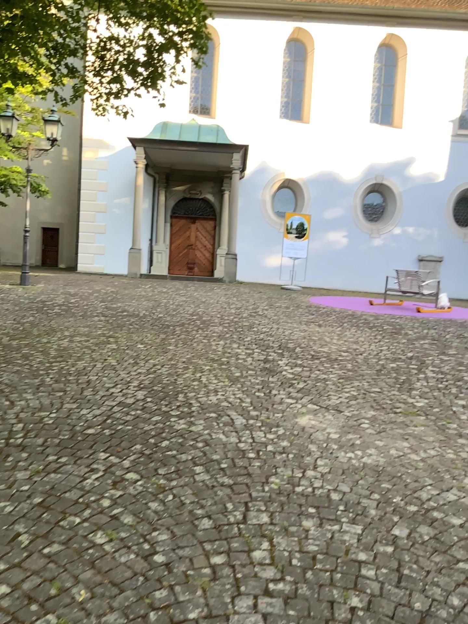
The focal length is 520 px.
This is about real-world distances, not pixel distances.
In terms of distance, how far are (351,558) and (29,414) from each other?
97.0 inches

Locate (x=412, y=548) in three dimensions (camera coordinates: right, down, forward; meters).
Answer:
(0.78, 1.06, 2.25)

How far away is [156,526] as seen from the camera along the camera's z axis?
7.66ft

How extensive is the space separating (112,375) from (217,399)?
1.09m

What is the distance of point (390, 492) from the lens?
9.14 ft

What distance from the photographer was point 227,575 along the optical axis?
2018 mm

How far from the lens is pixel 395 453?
3.35m

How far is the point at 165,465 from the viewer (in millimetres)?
2975

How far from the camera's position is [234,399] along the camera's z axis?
4348 mm

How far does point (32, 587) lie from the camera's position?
189 centimetres

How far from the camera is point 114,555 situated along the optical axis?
2.10 meters

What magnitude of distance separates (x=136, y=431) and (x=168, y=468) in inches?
23.7

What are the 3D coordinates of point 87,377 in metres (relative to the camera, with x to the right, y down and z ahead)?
(-1.30, 0.65, 4.62)

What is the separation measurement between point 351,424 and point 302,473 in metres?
1.06

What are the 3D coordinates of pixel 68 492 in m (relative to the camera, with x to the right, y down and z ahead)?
(-0.83, 0.94, 2.60)

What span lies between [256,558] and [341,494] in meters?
0.77

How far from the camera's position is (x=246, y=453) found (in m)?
3.22
